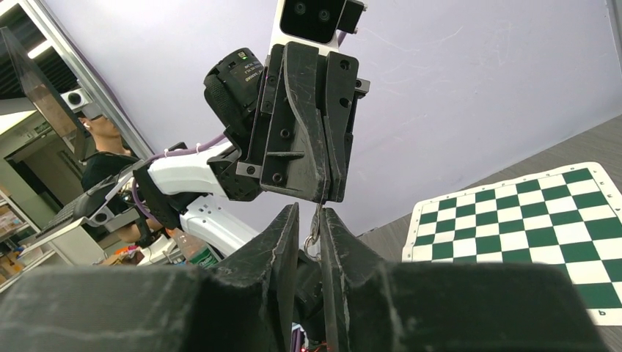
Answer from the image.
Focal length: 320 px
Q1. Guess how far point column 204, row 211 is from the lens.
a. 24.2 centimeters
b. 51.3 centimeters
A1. b

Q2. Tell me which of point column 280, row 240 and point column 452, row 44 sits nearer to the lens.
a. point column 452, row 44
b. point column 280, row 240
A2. b

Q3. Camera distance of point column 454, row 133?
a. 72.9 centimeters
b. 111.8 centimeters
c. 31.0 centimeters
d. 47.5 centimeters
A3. a

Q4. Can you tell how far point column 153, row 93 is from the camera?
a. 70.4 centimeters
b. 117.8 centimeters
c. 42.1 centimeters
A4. a

